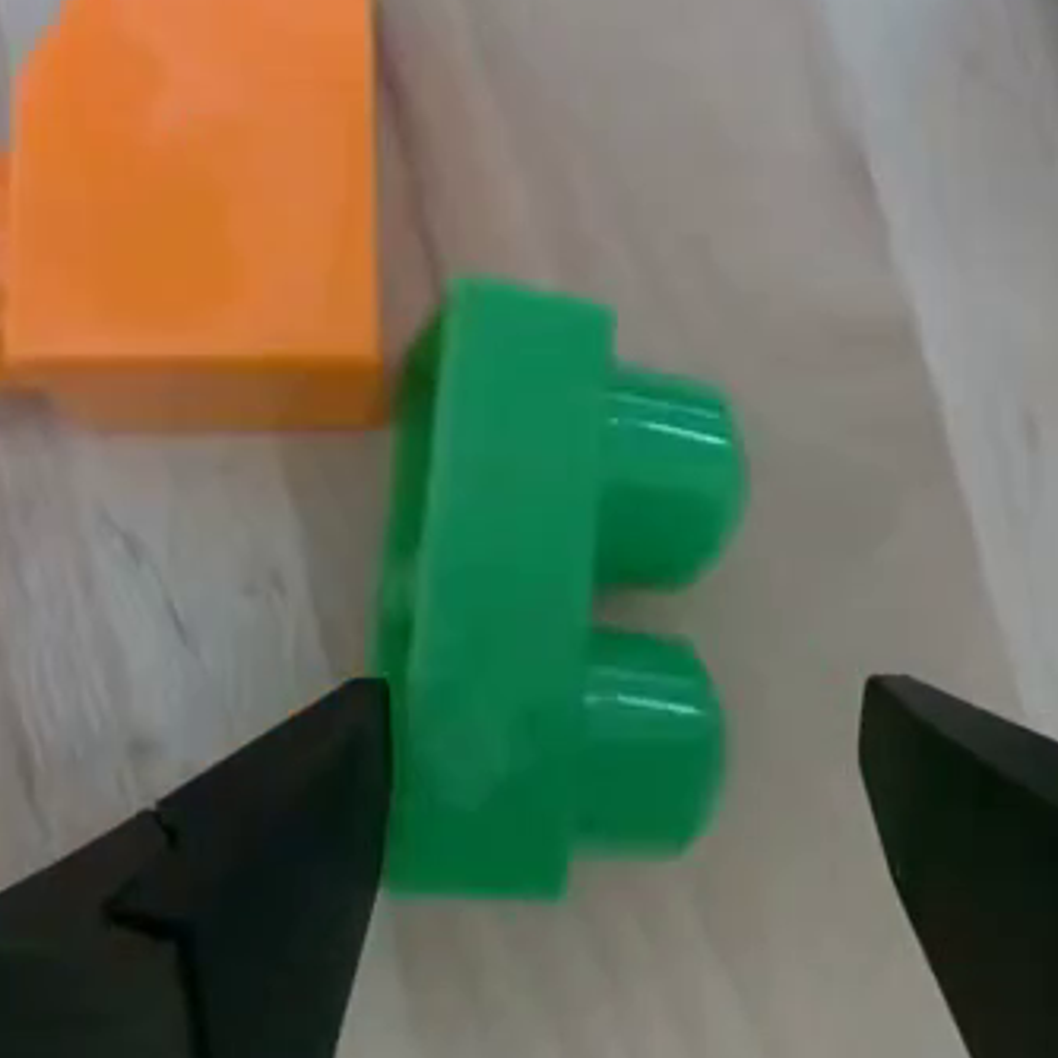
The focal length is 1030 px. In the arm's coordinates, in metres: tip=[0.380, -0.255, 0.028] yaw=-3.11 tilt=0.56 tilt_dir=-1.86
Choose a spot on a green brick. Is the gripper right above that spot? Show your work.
Green brick: at (533, 635)
Going straight down, the gripper lands at: (619, 709)
Gap right in the image ≈ -0.010 m
Gap up in the image ≈ 0.007 m
Image right, in the arm's axes = (cos(yaw), sin(yaw)) = (cos(-3.11), sin(-3.11)) = (-1.000, -0.032)
Image up, in the arm's axes = (-sin(yaw), cos(yaw)) = (0.032, -1.000)
Move = gap right · image right + gap up · image up = -0.010 · (-1.000, -0.032) + 0.007 · (0.032, -1.000) = (0.010, -0.007) m
New position = tip + move = (0.380, -0.255) + (0.010, -0.007) = (0.390, -0.262) m
Distance to move = √(0.010² + (-0.007)²) = 0.012 m
Lined up (within 0.02 m)? 0.012 < 0.02, so yes
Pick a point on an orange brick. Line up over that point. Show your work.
Orange brick: at (188, 185)
Going straight down, the gripper lands at: (619, 709)
Gap right in the image ≈ -0.046 m
Gap up in the image ≈ 0.053 m
Image right, in the arm's axes = (cos(yaw), sin(yaw)) = (cos(-3.11), sin(-3.11)) = (-1.000, -0.032)
Image up, in the arm's axes = (-sin(yaw), cos(yaw)) = (0.032, -1.000)
Move = gap right · image right + gap up · image up = -0.046 · (-1.000, -0.032) + 0.053 · (0.032, -1.000) = (0.048, -0.052) m
New position = tip + move = (0.380, -0.255) + (0.048, -0.052) = (0.428, -0.307) m
Distance to move = √(0.048² + (-0.052)²) = 0.071 m
Lined up to begin with (within 0.02 m)? 0.071 ≥ 0.02, so no
